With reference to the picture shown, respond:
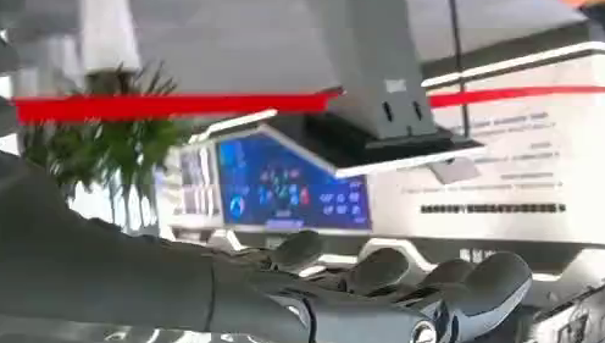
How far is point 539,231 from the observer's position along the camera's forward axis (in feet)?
17.432

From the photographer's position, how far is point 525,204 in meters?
5.412

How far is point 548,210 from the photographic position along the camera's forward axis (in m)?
5.223

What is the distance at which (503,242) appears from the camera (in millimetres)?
5658

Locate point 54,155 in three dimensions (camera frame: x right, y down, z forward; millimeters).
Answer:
(-1319, -90, 3007)

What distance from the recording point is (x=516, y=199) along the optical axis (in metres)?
5.489

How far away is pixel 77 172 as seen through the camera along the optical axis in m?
2.997

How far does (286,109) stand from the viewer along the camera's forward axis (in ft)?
4.742

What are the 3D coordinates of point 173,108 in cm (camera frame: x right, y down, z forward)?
(-29.5, -14.9, 127.1)

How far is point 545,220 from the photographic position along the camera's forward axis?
5.252 meters

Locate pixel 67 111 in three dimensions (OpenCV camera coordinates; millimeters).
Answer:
(-470, -123, 1126)

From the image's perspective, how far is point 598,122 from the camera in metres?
4.729
